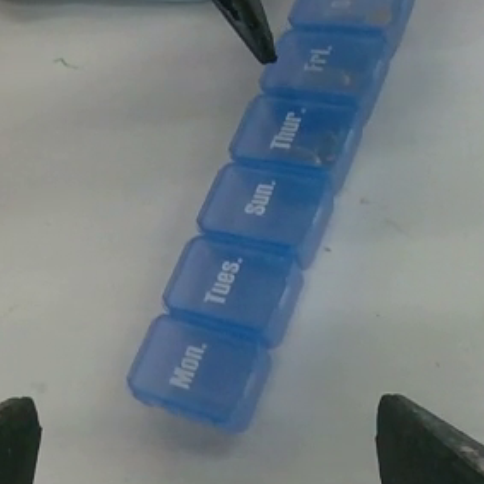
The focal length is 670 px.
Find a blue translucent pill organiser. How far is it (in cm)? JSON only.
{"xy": [199, 368], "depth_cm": 19.7}
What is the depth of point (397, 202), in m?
0.218
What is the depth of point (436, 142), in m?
0.221
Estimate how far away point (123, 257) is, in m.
0.252
